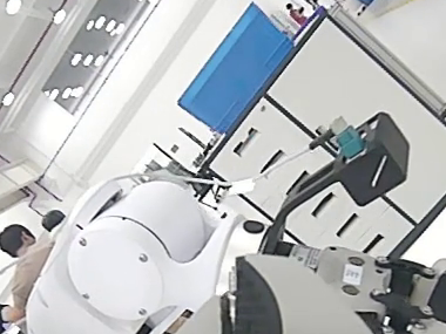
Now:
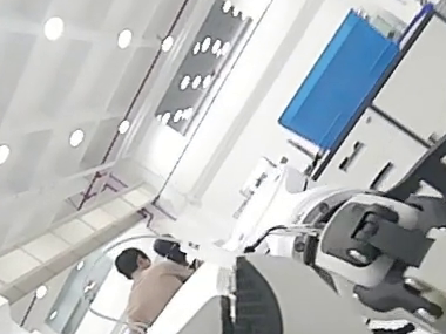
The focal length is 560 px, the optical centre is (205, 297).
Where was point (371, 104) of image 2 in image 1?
[266, 94]
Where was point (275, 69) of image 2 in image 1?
[173, 55]
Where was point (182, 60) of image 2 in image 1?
[74, 35]
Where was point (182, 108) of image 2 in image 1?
[72, 85]
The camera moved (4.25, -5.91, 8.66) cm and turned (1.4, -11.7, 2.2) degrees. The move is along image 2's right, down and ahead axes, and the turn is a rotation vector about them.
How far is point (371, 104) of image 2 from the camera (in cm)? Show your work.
In image 1: (266, 94)
Lens distortion: small
With the camera's turn undone = (266, 94) rotated by (-1.4, 11.7, -2.2) degrees = (377, 97)
Parallax in y = 97 − 104 = -7 px, too small to triangulate
Depth by eye ≈ 208.8 cm
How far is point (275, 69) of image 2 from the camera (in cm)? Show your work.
In image 1: (173, 55)
Lens distortion: small
With the camera's turn undone = (173, 55) rotated by (-1.4, 11.7, -2.2) degrees = (279, 69)
Parallax in x = 279 − 275 = 4 px, too small to triangulate
Depth by eye ≈ 626.5 cm
